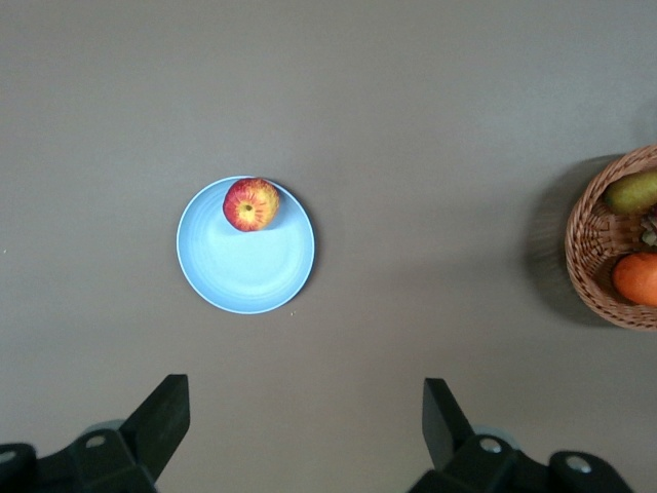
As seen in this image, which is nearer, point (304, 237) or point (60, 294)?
point (304, 237)

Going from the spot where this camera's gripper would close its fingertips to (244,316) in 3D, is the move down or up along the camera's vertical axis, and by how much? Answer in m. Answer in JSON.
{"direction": "down", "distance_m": 0.038}

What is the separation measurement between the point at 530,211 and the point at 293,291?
1.176 ft

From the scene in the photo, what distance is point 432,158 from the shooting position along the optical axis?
0.560 meters

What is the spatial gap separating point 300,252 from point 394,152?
195 mm

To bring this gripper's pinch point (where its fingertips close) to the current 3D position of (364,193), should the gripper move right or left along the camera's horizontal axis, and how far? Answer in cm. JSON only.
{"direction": "right", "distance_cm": 5.8}

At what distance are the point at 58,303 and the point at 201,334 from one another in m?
0.231

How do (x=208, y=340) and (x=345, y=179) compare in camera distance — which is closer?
(x=345, y=179)

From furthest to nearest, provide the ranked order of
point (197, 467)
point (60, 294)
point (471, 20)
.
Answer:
1. point (197, 467)
2. point (60, 294)
3. point (471, 20)

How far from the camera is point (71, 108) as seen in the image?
0.567 metres

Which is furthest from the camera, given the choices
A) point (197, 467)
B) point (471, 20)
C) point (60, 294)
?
point (197, 467)

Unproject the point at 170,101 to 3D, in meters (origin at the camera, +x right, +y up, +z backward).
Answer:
(-0.228, 0.212, -0.560)

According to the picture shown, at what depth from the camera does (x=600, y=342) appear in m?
0.592

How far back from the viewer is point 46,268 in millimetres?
608

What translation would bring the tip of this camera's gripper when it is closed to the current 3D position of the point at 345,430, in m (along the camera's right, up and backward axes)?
(0.032, -0.225, -0.468)

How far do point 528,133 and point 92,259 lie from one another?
66.3 cm

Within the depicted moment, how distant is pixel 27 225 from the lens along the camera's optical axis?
598 mm

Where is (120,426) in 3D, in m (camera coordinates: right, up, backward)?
(-0.062, -0.051, -0.115)

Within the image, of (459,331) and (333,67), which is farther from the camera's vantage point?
(459,331)

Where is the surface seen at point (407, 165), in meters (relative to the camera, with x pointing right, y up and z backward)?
(0.106, 0.120, -0.562)

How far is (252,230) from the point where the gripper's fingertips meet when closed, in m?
0.387

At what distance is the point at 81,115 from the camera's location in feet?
1.864

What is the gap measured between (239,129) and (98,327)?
1.245 feet

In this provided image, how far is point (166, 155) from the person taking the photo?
0.573 m

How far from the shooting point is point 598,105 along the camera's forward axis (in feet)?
1.767

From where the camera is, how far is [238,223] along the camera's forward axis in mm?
521

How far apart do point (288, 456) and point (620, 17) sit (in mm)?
792
